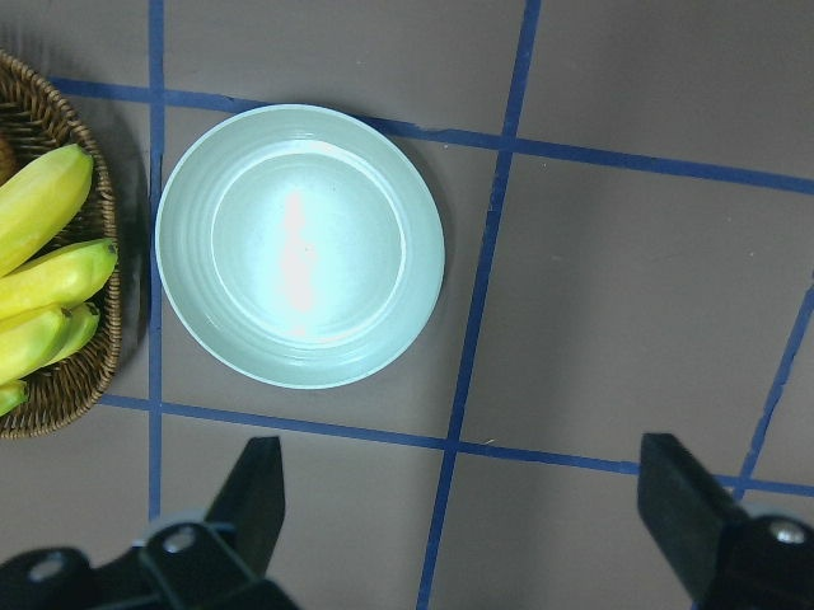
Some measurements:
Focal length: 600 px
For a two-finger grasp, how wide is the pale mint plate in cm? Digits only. 19.6
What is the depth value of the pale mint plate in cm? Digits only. 42.0
